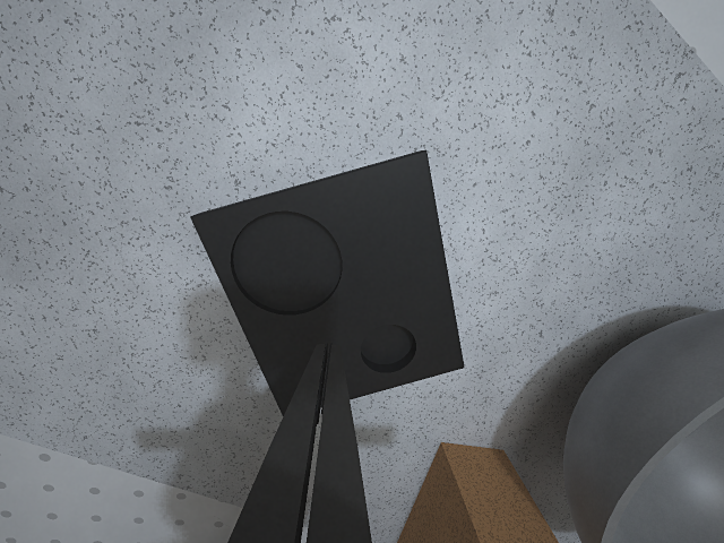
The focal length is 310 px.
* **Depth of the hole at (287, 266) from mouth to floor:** 0.004m
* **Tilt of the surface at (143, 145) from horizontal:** 0 degrees
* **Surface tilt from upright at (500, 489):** 0 degrees
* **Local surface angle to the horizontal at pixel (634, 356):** 55 degrees
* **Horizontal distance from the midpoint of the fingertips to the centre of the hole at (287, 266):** 0.029m
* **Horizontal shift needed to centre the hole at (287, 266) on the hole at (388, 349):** 0.064m
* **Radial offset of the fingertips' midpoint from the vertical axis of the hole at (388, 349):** 0.035m
